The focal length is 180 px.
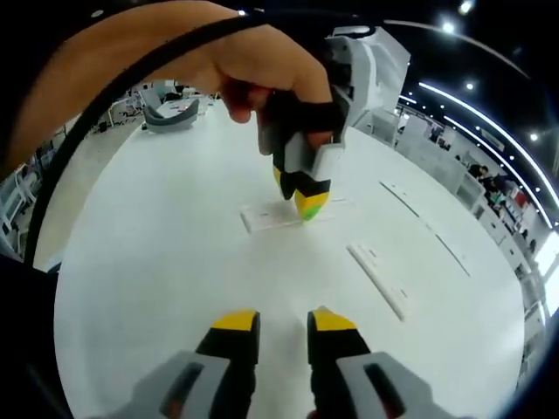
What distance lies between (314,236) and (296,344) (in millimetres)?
122

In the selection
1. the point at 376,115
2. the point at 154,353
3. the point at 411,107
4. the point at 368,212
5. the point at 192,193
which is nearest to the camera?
the point at 154,353

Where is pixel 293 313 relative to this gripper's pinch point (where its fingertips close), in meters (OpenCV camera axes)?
(-0.001, 0.019, 0.009)

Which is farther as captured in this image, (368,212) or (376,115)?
(376,115)

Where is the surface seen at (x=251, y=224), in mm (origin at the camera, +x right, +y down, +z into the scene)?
(-34, 2, 204)

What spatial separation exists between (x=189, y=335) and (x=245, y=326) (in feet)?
0.191

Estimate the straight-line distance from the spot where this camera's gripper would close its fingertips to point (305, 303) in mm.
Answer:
24

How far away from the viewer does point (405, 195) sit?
378 millimetres

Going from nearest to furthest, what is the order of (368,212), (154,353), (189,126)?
(154,353) → (368,212) → (189,126)

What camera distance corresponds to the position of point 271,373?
0.318ft

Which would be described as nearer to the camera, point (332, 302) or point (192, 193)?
point (332, 302)

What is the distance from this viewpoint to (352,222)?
0.245 meters

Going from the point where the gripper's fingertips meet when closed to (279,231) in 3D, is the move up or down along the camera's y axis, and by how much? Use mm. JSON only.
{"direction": "up", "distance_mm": 45}

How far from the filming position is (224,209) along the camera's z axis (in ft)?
0.699

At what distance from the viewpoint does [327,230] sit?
222mm

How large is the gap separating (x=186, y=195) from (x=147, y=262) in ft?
0.357

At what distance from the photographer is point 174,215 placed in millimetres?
189

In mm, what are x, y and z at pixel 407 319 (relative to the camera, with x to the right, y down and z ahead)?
(133, 102, 140)

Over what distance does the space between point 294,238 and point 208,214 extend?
0.339 ft

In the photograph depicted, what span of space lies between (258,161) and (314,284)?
24.9 cm

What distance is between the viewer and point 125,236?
0.149 metres

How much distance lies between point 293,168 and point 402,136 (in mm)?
2410

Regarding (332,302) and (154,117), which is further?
(154,117)

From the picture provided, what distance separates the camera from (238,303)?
0.442ft

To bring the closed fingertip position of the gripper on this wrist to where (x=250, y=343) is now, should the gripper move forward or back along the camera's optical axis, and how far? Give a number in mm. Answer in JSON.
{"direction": "back", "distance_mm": 54}

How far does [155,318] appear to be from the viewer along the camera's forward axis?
0.343 ft

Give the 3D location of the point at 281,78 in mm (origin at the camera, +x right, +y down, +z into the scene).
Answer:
(0, -87, 86)
